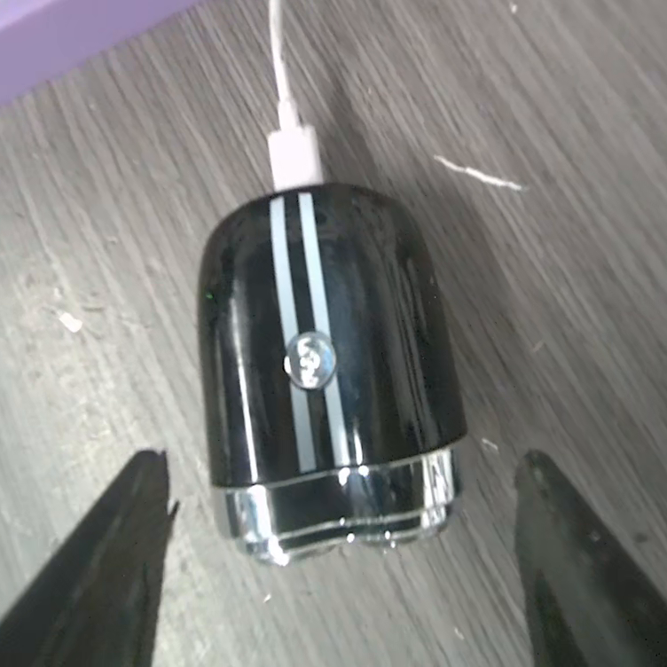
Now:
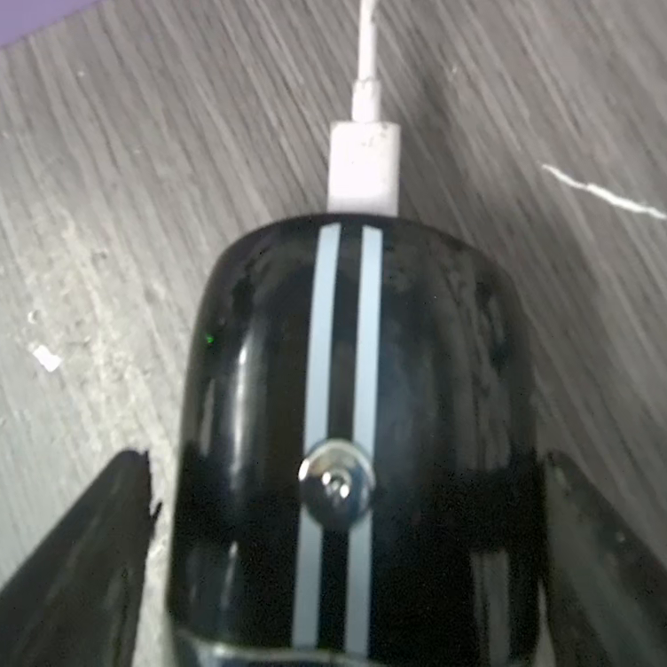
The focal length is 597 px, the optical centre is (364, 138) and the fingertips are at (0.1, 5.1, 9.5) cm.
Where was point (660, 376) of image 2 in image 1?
[520, 301]
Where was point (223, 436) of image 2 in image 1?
[229, 350]
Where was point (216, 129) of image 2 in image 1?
[197, 143]
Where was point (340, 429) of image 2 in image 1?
[306, 325]
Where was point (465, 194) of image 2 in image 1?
[379, 179]
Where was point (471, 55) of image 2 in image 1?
[381, 80]
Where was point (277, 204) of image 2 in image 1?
[243, 195]
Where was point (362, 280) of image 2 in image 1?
[303, 226]
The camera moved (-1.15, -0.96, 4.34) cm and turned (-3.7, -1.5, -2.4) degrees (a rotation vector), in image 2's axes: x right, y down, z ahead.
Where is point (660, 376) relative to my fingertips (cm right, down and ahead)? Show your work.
Match in image 1: (520, 301)
Lens distortion: small
Without the rotation = (520, 301) rotated by (3.7, 1.5, 2.4) degrees = (528, 268)
Disparity in x = 528 − 660 = -132 px
Pixels from centre = 528 − 364 = 164 px
Depth = (focal length × move right − pixels from centre × move ahead) ÷ disparity = (597 × (-1.15) − 164 × 4.34) ÷ (-132) = (-686.55 − 711.76) ÷ (-132) = -1398.31 ÷ (-132) = 10.6 cm
Right of the camera ≈ 5.3 cm
Down from the camera ≈ 4.0 cm
Offset = (right, down, depth) − fingertips = (5.3, 4.0, 10.6) − (0.1, 5.1, 9.5) = (5.2, -1.1, 1.1) cm
Between the fingers? no
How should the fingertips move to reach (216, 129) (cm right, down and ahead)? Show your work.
Match in image 1: (197, 143)
Lens distortion: small
Without the rotation = (197, 143) rotated by (3.7, 1.5, 2.4) degrees = (214, 98)
Disparity in y = 98 − 129 = -31 px
Pixels from centre = 98 − 138 = -40 px
Depth = (focal length × move down − pixels from centre × move ahead) ÷ disparity = (597 × (-0.96) − (-40) × 4.34) ÷ (-31) = (-573.12 − (-173.6)) ÷ (-31) = -399.52 ÷ (-31) = 12.9 cm
Right of the camera = (x − centre x) × depth ÷ focal length = (216 − 364) × 12.9 ÷ 597 = -3.2 cm
Down from the camera = (y − centre y) × depth ÷ focal length = (129 − 138) × 12.9 ÷ 597 = -0.2 cm
Offset = (right, down, depth) − fingertips = (-3.2, -0.2, 12.9) − (0.1, 5.1, 9.5) = (-3.3, -5.3, 3.4) cm
Between the fingers? no
